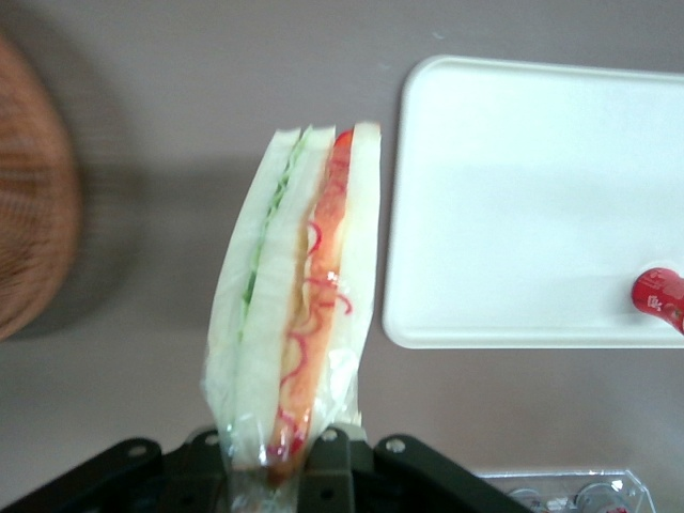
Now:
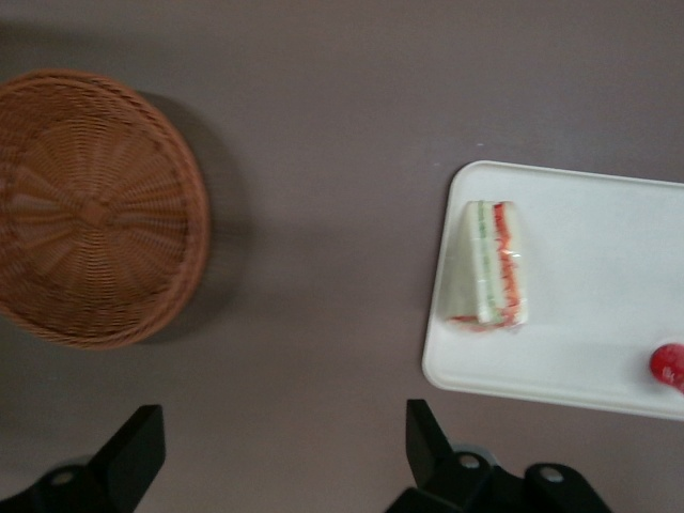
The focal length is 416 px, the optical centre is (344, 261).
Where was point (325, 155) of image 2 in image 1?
[231, 60]
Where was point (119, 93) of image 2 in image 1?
out of view
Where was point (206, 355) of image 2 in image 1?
[108, 343]
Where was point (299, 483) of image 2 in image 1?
hidden
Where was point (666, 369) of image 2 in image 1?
[651, 297]
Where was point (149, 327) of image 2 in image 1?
[8, 321]
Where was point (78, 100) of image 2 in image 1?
out of view
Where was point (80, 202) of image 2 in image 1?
out of view
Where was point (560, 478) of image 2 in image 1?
on the gripper
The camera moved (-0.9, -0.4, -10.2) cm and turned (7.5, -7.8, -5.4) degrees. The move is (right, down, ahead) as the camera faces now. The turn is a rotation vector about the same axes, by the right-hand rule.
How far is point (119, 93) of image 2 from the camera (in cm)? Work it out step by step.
Same point in image 1: out of view, so can't triangulate
Depth by eye ≈ 41.3 cm
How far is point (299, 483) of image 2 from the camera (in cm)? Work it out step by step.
Same point in image 1: hidden, so can't triangulate
Depth by eye ≈ 52.6 cm
